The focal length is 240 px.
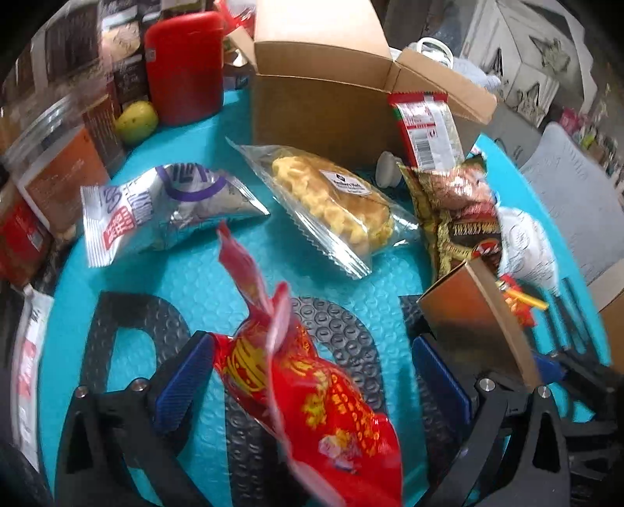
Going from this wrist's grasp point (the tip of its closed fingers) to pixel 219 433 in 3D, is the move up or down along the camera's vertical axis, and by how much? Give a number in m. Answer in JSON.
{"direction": "down", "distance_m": 0.046}

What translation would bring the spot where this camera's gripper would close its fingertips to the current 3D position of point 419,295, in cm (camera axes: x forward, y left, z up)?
(1.5, -7.2, 1.4)

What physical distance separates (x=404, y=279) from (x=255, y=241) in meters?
0.101

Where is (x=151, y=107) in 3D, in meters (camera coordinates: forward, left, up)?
(0.197, 0.195, 0.193)

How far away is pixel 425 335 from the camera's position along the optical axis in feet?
0.335

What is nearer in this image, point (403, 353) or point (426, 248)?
point (403, 353)

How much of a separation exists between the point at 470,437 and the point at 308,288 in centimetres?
11.2

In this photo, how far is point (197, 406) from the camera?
9.3 centimetres

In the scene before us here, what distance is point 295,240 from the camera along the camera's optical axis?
0.514 feet

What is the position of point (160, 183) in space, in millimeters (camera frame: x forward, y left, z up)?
(103, 79, 43)

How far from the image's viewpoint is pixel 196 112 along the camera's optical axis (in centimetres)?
23.3

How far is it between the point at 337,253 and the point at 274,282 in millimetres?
44

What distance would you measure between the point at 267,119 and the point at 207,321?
0.143 m

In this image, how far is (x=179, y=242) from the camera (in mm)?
143

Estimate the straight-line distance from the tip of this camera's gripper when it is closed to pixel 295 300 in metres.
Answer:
0.017

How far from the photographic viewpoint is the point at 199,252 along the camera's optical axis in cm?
14.1

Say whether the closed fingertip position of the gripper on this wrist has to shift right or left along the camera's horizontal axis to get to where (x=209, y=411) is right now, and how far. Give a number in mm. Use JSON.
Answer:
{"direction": "left", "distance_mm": 49}

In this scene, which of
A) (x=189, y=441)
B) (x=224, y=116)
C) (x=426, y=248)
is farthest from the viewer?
(x=224, y=116)

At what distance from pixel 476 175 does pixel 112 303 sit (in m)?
0.247

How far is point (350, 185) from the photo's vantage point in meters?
0.138

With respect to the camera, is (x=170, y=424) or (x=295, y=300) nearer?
(x=170, y=424)

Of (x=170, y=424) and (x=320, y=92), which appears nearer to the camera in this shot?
(x=170, y=424)

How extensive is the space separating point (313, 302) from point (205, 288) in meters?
0.063

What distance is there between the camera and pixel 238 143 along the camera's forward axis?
0.713ft

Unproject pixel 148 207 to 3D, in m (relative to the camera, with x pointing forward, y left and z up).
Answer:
(0.099, 0.082, 0.029)

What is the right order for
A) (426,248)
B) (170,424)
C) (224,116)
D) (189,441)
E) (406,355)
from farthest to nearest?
(224,116)
(426,248)
(406,355)
(189,441)
(170,424)

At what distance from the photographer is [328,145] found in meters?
0.181
